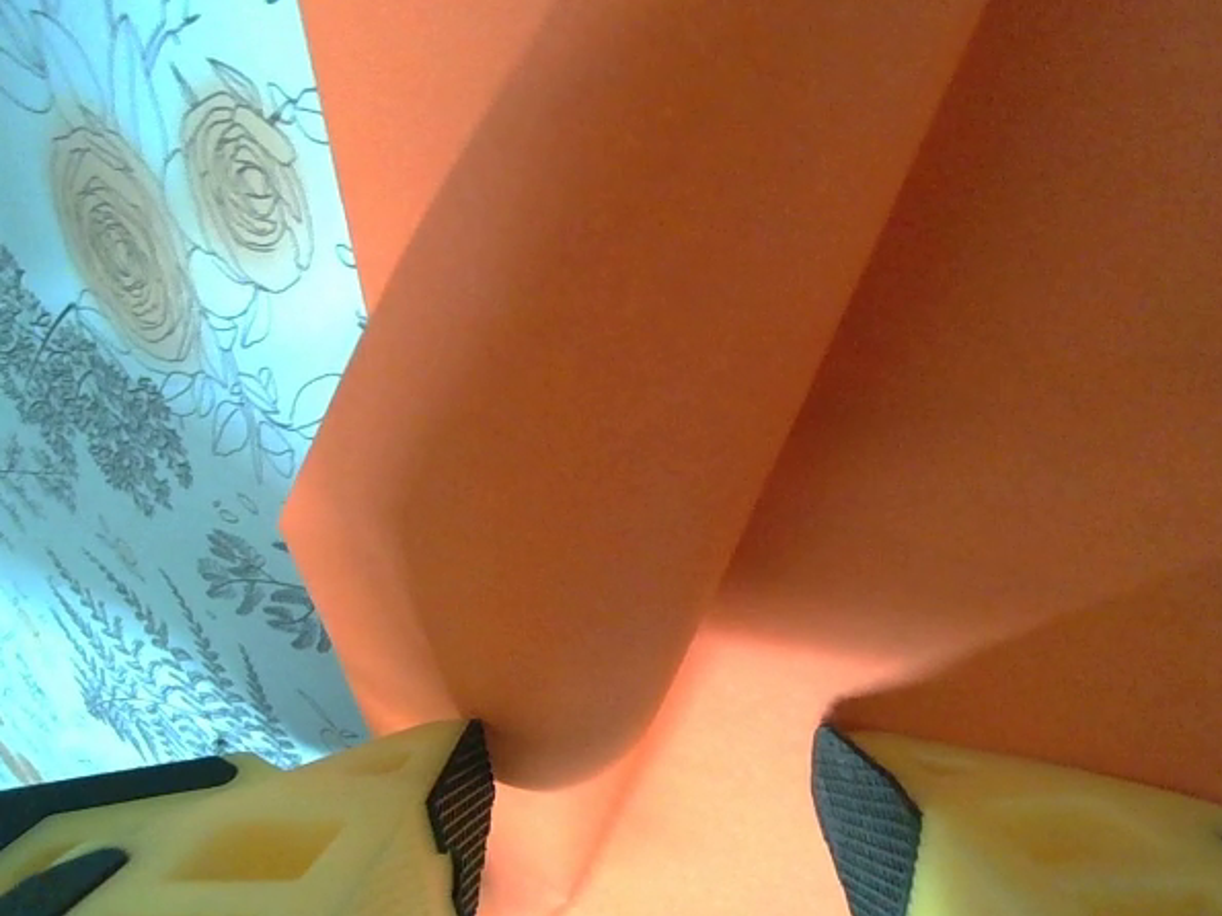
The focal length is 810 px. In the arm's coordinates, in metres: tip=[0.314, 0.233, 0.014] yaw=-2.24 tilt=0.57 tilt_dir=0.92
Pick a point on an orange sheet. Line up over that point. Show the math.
Orange sheet: at (988, 473)
Going straight down, the gripper lands at: (704, 713)
Gap right in the picture ≈ 0.028 m
Gap up in the picture ≈ 0.041 m
Picture right, in the arm's axes = (cos(yaw), sin(yaw)) = (cos(-2.24), sin(-2.24)) = (-0.620, -0.784)
Picture up, in the arm's axes = (-sin(yaw), cos(yaw)) = (0.784, -0.620)
Move = gap right × picture right + gap up × picture up = 0.028 × (-0.620, -0.784) + 0.041 × (0.784, -0.620) = (0.015, -0.047) m
Goal = tip + move = (0.314, 0.233) + (0.015, -0.047) = (0.329, 0.186) m
Distance to move = √(0.015² + (-0.047)²) = 0.049 m
Lined up already (within 0.02 m)? 0.049 ≥ 0.02, so no
